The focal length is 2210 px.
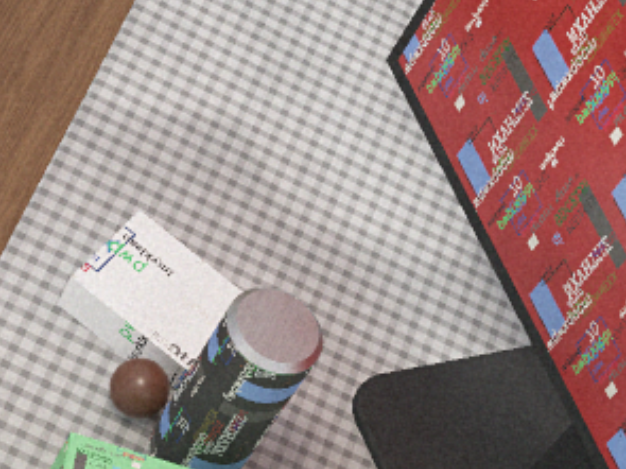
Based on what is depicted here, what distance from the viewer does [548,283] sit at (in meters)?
1.244

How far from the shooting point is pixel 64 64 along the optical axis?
2303 millimetres

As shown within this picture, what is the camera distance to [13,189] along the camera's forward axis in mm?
2182

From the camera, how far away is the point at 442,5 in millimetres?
1297

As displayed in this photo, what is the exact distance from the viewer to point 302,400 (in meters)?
1.281

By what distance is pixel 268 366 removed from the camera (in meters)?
1.116

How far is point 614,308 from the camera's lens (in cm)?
119.7

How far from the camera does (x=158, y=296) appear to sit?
124.8 centimetres
